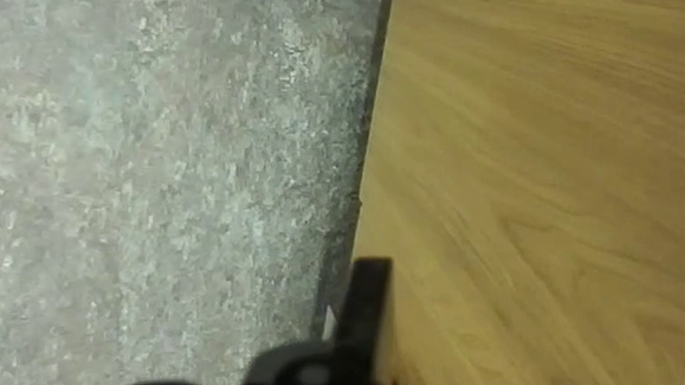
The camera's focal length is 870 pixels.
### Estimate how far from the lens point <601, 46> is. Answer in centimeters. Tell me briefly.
About 39.6 centimetres from the camera.

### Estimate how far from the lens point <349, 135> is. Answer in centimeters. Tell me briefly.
About 93.6 centimetres from the camera.

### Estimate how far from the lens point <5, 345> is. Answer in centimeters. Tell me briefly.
About 94.7 centimetres from the camera.

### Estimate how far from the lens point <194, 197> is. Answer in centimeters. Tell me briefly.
About 93.0 centimetres from the camera.

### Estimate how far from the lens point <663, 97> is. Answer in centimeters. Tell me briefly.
About 33.6 centimetres from the camera.

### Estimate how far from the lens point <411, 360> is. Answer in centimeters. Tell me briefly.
About 61.0 centimetres from the camera.

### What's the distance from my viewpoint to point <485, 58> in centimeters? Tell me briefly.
Somewhere near 54.7 centimetres.

